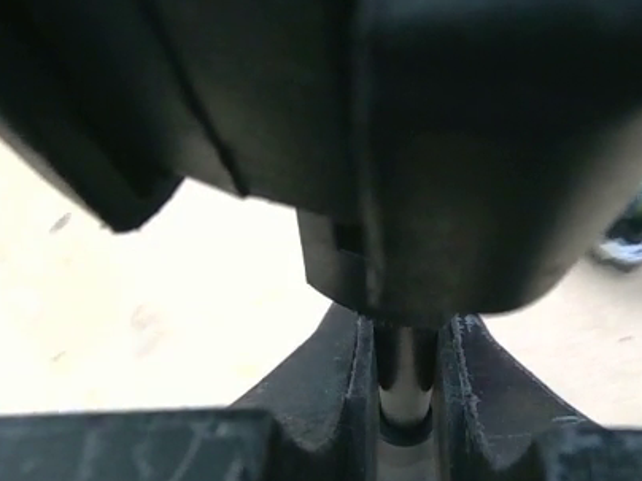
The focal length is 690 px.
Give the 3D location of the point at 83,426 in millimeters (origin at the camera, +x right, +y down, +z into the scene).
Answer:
(-13, 10, 42)

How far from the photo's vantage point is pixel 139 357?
396 millimetres

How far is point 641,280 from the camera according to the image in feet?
1.202

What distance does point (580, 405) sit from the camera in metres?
0.346

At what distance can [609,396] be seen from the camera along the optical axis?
34.5 cm

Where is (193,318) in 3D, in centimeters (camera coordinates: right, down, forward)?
(-7.0, 4.3, 40.0)

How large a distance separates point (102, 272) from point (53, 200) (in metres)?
0.063

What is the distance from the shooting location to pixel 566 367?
35.5 centimetres

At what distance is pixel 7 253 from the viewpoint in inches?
17.18

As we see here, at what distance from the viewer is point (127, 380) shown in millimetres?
392

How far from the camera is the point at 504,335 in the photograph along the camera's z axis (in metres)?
0.367

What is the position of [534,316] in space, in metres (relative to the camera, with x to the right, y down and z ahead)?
(0.117, 0.042, 0.368)

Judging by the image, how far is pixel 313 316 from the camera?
0.388 meters
